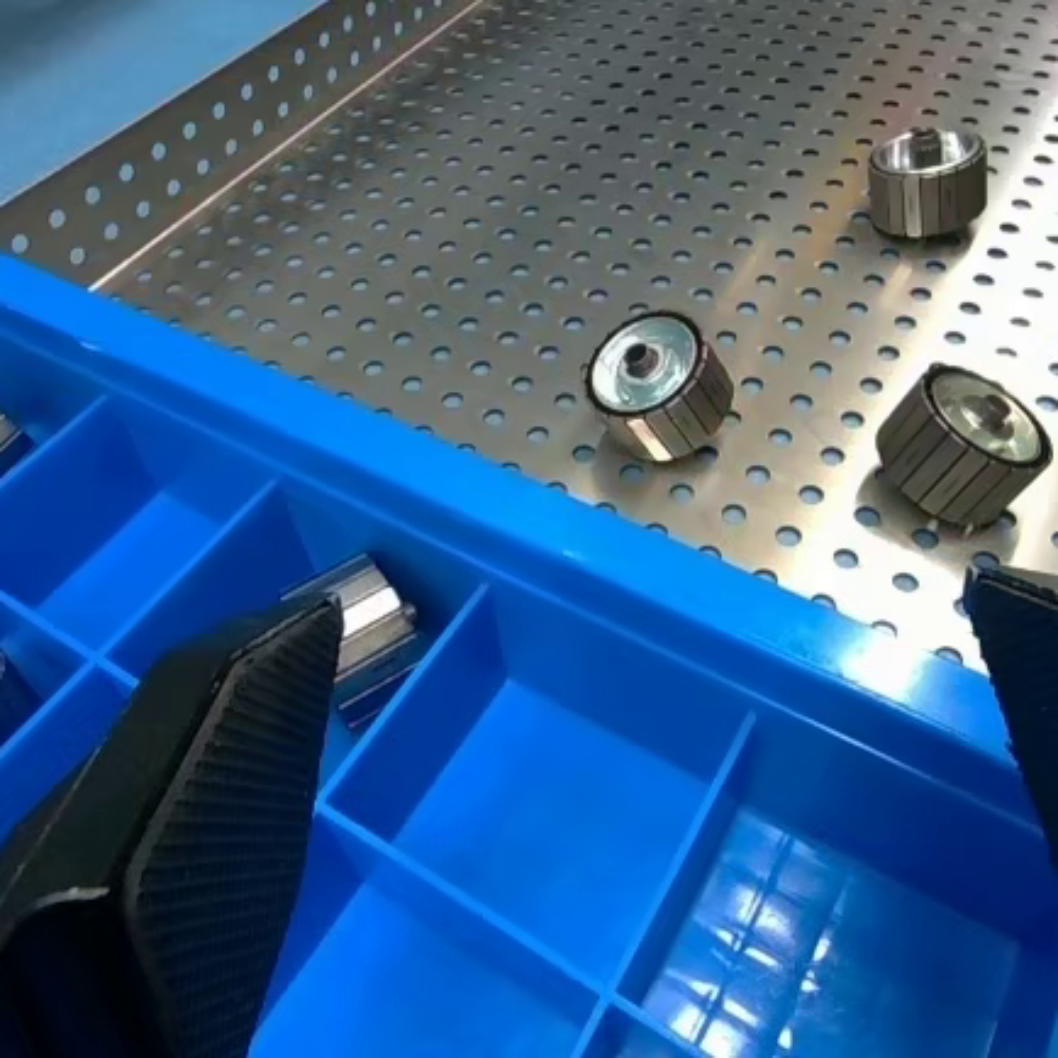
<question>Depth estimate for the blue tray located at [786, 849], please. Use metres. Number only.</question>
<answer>0.190</answer>
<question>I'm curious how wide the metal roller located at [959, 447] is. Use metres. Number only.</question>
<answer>0.038</answer>
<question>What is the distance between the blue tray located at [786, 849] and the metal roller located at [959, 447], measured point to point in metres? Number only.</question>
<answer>0.112</answer>
